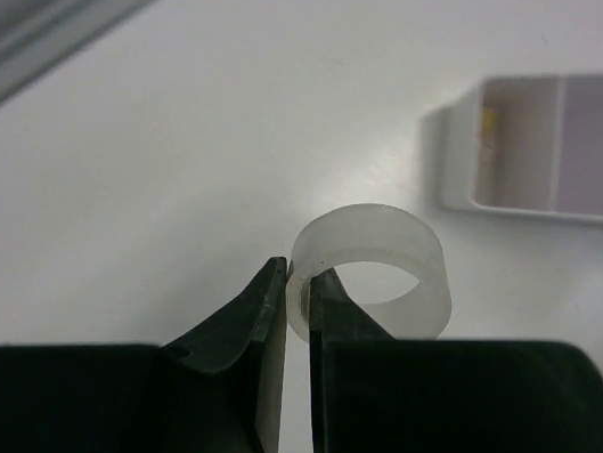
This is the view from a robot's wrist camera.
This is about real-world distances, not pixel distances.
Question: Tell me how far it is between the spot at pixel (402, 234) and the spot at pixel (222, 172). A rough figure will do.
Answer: roughly 26 cm

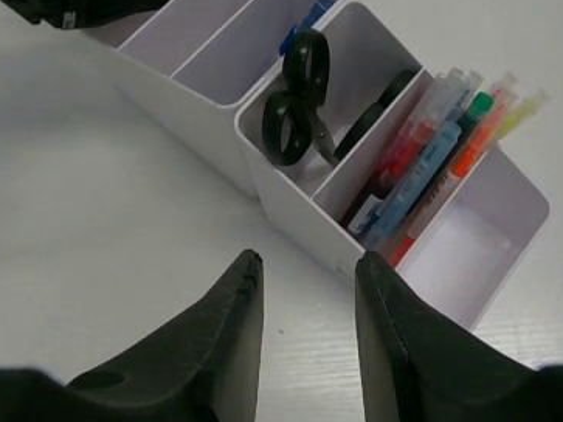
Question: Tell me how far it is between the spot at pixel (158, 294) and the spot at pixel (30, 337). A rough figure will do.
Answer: roughly 8 cm

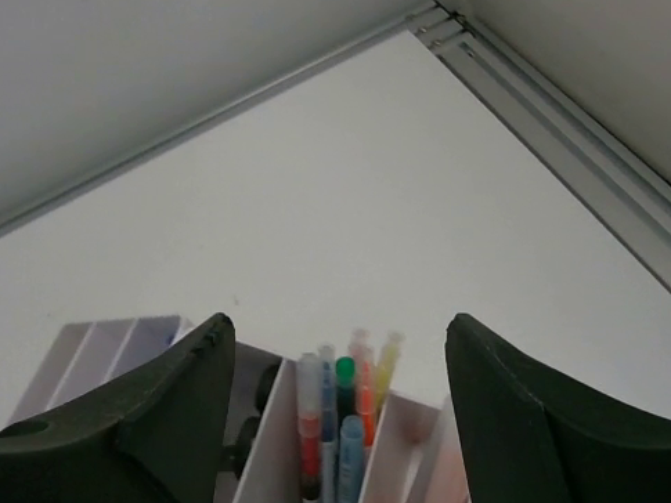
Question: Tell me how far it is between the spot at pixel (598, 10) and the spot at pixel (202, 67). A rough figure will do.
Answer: roughly 39 cm

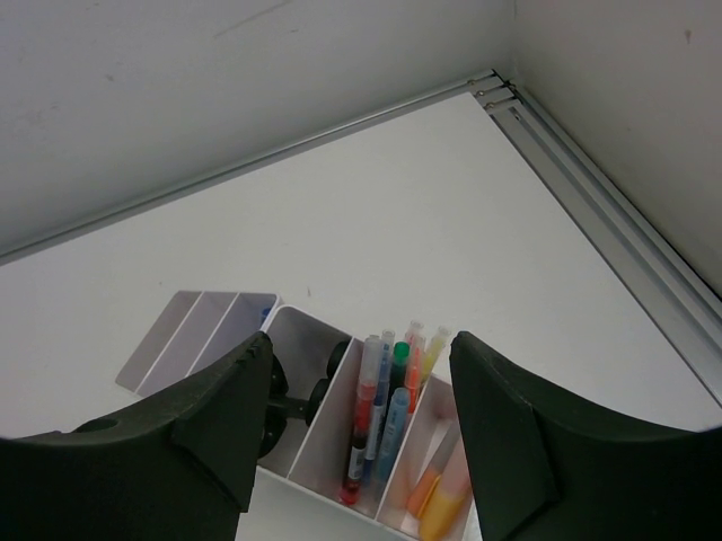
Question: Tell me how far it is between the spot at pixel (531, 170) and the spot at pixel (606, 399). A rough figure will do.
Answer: roughly 25 cm

